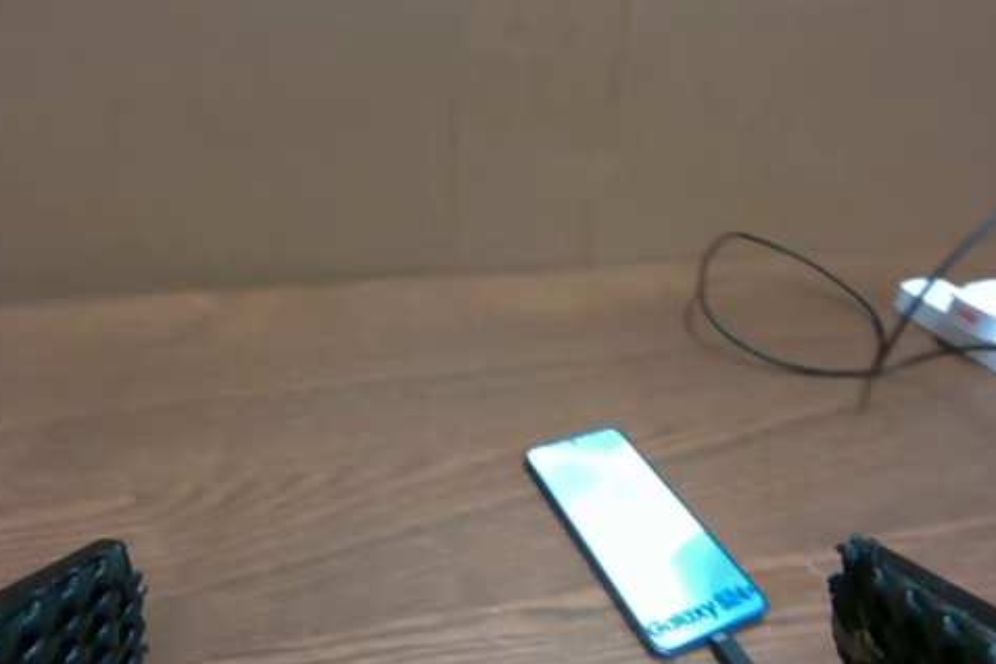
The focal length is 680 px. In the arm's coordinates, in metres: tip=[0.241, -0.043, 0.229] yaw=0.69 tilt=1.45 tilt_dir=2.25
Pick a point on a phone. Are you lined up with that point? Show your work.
Phone: pixel (685, 594)
Going straight down, the gripper lands: below the image
Offset right in the image ~ 0.133 m
Offset up in the image ~ 0.173 m
Image right, in the arm's axes = (cos(yaw), sin(yaw)) = (cos(0.69), sin(0.69)) = (0.771, 0.637)
Image up, in the arm's axes = (-sin(yaw), cos(yaw)) = (-0.637, 0.771)
Move = offset right * image right + offset up * image up = 0.133 * (0.771, 0.637) + 0.173 * (-0.637, 0.771) = (-0.008, 0.218) m
Target = tip + move = (0.241, -0.043) + (-0.008, 0.218) = (0.233, 0.175) m
Distance to move = sqrt((-0.008)**2 + 0.218**2) = 0.218 m
Lined up (within 0.02 m)? 0.218 >= 0.02, so no
